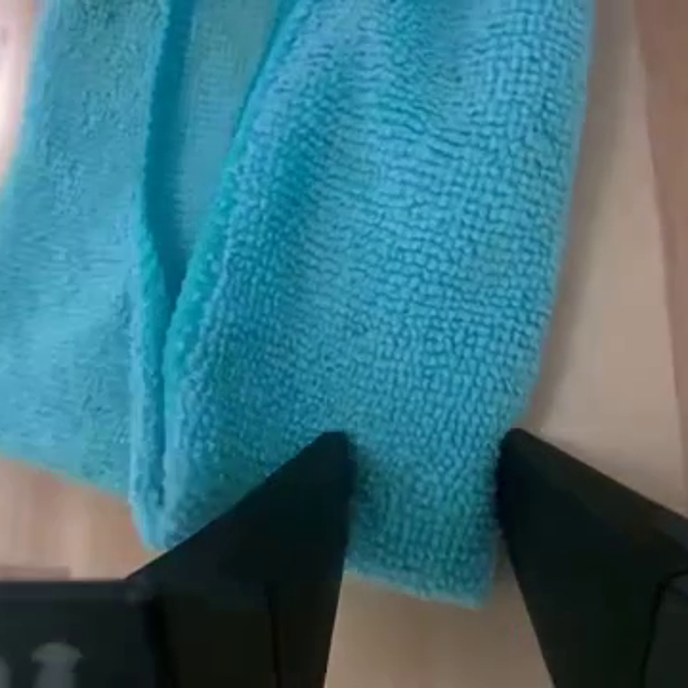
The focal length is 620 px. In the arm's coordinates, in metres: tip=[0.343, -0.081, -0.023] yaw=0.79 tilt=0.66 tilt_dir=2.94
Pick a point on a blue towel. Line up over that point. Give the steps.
Blue towel: pixel (262, 278)
Going straight down, the gripper lands at: (419, 457)
Offset right in the picture ≈ -0.022 m
Offset up in the picture ≈ 0.031 m
Picture right, in the arm's axes = (cos(yaw), sin(yaw)) = (cos(0.79), sin(0.79)) = (0.704, 0.710)
Picture up, in the arm's axes = (-sin(yaw), cos(yaw)) = (-0.710, 0.704)
Move = offset right × picture right + offset up × picture up = -0.022 × (0.704, 0.710) + 0.031 × (-0.710, 0.704) = (-0.037, 0.006) m
Target = tip + move = (0.343, -0.081) + (-0.037, 0.006) = (0.306, -0.075) m
Length of the move = √((-0.037)² + 0.006²) = 0.037 m
Lined up before the move (within 0.02 m)? 0.037 ≥ 0.02, so no
